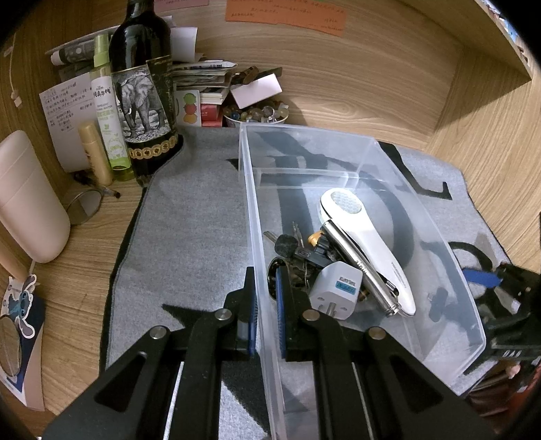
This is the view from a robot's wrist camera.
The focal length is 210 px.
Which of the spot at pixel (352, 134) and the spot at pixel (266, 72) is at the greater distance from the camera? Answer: The spot at pixel (266, 72).
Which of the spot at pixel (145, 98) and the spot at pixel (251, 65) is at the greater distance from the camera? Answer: The spot at pixel (251, 65).
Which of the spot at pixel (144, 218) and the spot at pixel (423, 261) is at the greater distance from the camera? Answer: The spot at pixel (144, 218).
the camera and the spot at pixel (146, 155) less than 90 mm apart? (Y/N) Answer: N.
